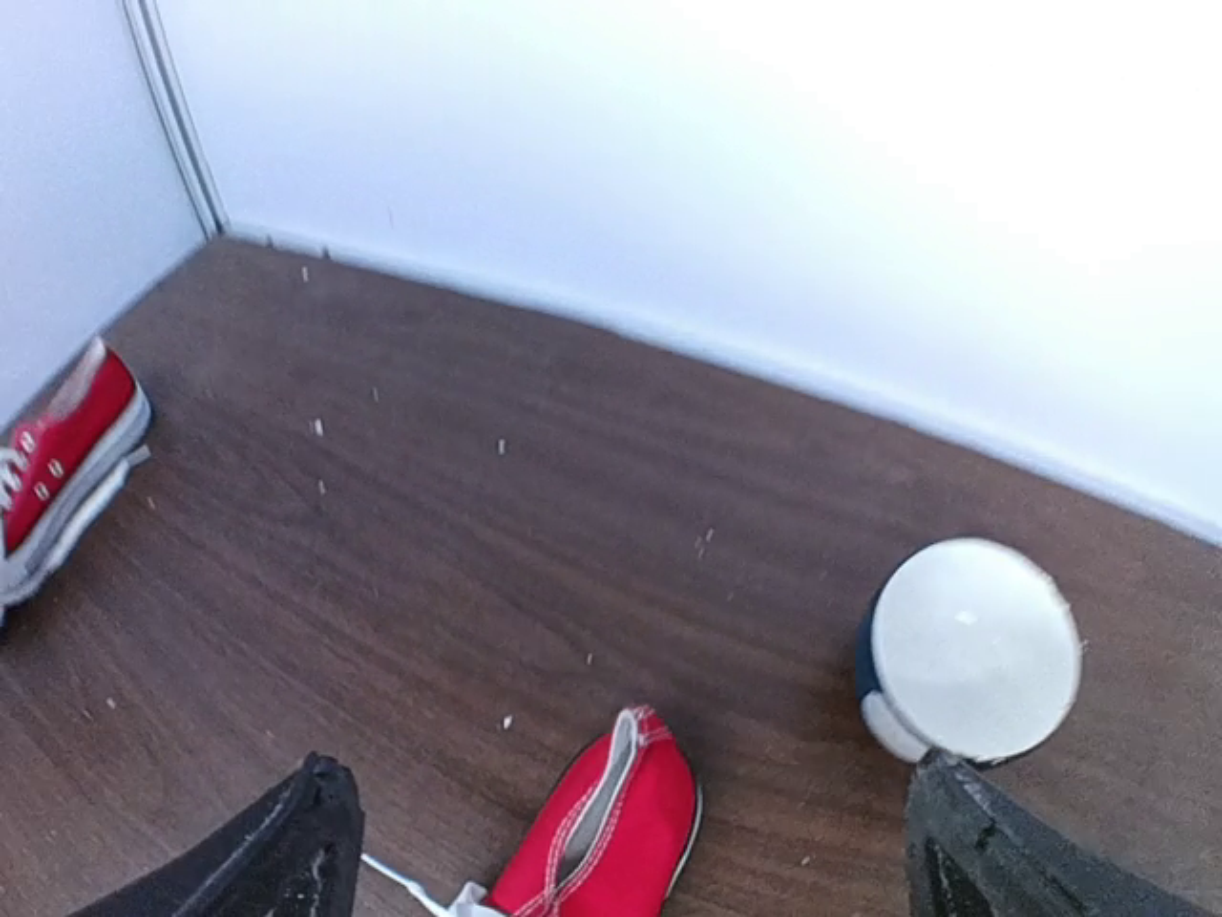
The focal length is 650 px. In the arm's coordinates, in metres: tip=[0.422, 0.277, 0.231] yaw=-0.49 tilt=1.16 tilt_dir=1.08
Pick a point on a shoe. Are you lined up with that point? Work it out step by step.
Shoe: at (604, 851)
Going straight down, the gripper lands at: (633, 886)
Error right in the picture ~ -0.011 m
Error up in the picture ~ 0.014 m
Picture right, in the arm's axes = (cos(yaw), sin(yaw)) = (cos(-0.49), sin(-0.49)) = (0.882, -0.471)
Picture up, in the arm's axes = (-sin(yaw), cos(yaw)) = (0.471, 0.882)
Move = error right * picture right + error up * picture up = -0.011 * (0.882, -0.471) + 0.014 * (0.471, 0.882) = (-0.003, 0.018) m
Target = tip + move = (0.422, 0.277) + (-0.003, 0.018) = (0.419, 0.295) m
Distance to move = sqrt((-0.003)**2 + 0.018**2) = 0.018 m
Lined up (within 0.02 m)? 0.018 < 0.02, so yes
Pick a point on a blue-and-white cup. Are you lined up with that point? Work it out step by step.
Blue-and-white cup: at (969, 648)
Going straight down, the gripper lands at: (633, 886)
Error right in the picture ~ 0.166 m
Error up in the picture ~ 0.093 m
Picture right, in the arm's axes = (cos(yaw), sin(yaw)) = (cos(-0.49), sin(-0.49)) = (0.882, -0.471)
Picture up, in the arm's axes = (-sin(yaw), cos(yaw)) = (0.471, 0.882)
Move = error right * picture right + error up * picture up = 0.166 * (0.882, -0.471) + 0.093 * (0.471, 0.882) = (0.190, 0.004) m
Target = tip + move = (0.422, 0.277) + (0.190, 0.004) = (0.612, 0.281) m
Distance to move = sqrt(0.190**2 + 0.004**2) = 0.190 m
Lined up (within 0.02 m)? 0.190 >= 0.02, so no
